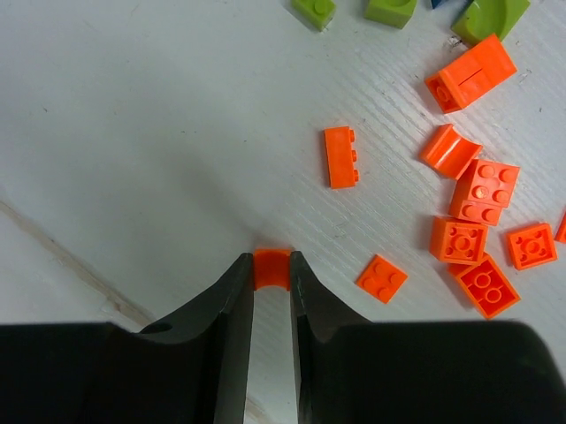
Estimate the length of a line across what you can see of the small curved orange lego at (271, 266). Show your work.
Actual size ≈ 1.6 cm
Edge pixels: (271, 249), (271, 285)
Size in the image = 285 - 249 = 36 px
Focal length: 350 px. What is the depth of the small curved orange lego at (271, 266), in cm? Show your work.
Depth = focal length * actual size / size in the image = 350 * 1.6 / 36 = 15.6 cm
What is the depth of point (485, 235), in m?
0.131
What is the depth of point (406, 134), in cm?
14.0
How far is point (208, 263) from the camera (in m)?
0.154
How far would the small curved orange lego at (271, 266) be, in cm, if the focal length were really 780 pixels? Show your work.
Depth = focal length * actual size / size in the image = 780 * 1.6 / 36 = 34.7 cm
